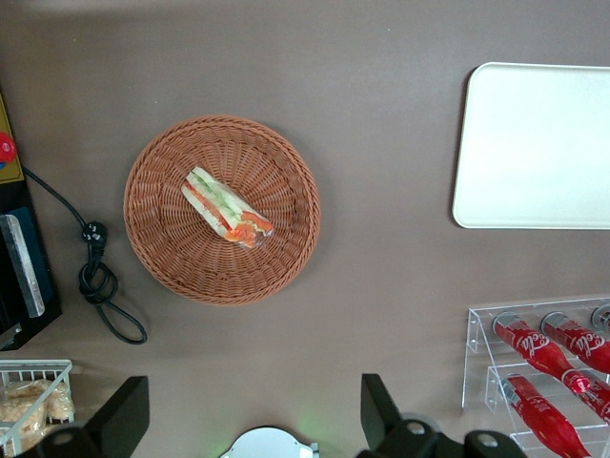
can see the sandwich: yes
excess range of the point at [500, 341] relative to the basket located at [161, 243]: 104 millimeters
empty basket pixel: no empty basket visible
